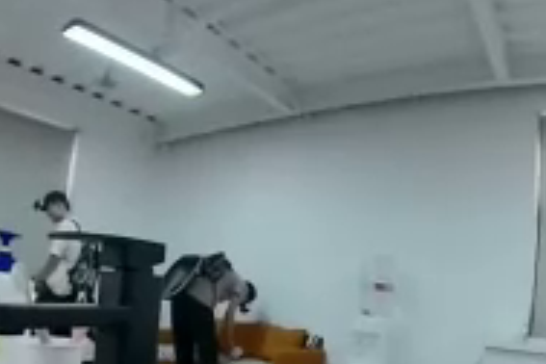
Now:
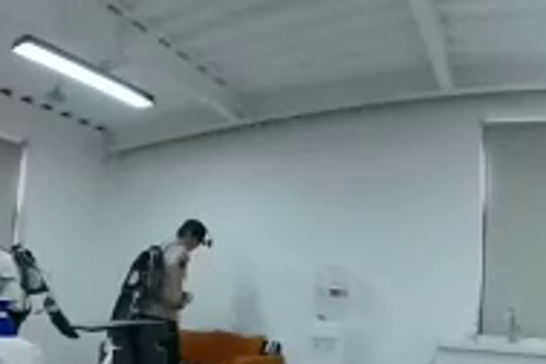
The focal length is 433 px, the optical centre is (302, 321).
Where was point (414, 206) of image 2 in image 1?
[466, 200]
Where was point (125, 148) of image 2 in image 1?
[175, 138]
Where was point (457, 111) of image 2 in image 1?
[513, 102]
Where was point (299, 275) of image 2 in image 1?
[344, 269]
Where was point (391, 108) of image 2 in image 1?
[444, 99]
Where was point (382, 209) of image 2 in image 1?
[433, 203]
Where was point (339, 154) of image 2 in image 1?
[389, 146]
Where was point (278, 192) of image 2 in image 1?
[326, 183]
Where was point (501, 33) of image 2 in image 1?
out of view
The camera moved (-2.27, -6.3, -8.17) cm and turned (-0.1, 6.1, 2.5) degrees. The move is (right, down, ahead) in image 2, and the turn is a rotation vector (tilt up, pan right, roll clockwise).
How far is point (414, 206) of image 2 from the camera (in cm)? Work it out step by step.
Same point in image 1: (466, 200)
Lens distortion: too large to triangulate
Depth ≈ 340.8 cm
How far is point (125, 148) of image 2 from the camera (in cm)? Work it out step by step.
Same point in image 1: (175, 138)
Lens distortion: too large to triangulate
Depth ≈ 451.7 cm
